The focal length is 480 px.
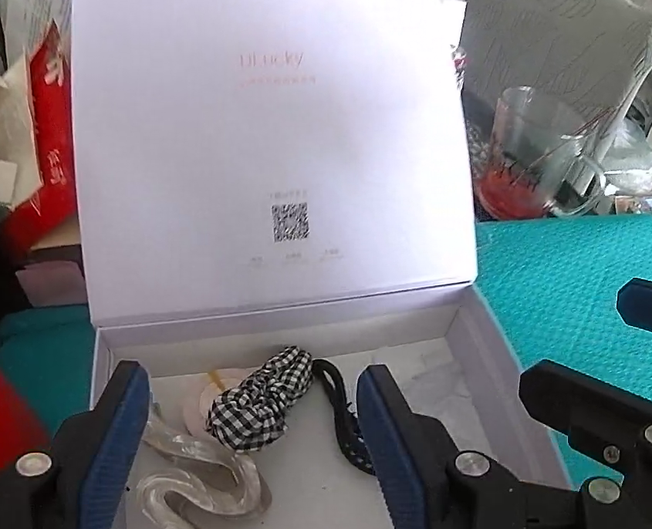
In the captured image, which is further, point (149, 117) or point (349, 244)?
point (349, 244)

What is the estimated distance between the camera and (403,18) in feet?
0.830

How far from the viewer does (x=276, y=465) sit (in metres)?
0.242

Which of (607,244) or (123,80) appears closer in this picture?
(123,80)

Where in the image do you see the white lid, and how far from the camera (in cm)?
(272, 98), 23.9 cm

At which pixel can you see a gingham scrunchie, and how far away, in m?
(261, 406), 0.214 m

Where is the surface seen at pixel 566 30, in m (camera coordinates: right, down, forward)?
(0.422, -0.380, 0.655)

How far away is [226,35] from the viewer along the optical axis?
23.1 cm

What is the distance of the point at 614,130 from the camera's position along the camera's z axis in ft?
2.061

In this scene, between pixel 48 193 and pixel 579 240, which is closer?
pixel 48 193

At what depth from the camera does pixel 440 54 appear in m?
0.260

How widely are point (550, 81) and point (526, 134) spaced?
1.488 feet

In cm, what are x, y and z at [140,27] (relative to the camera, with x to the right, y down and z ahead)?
(-9.7, -13.0, 22.0)

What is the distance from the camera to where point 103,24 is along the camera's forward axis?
0.704 feet

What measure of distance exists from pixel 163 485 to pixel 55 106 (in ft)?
0.765

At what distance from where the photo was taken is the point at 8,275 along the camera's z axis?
0.265m

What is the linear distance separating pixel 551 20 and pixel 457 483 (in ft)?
2.761

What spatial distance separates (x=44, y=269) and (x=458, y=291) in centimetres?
26.6

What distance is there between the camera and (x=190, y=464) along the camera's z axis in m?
0.218
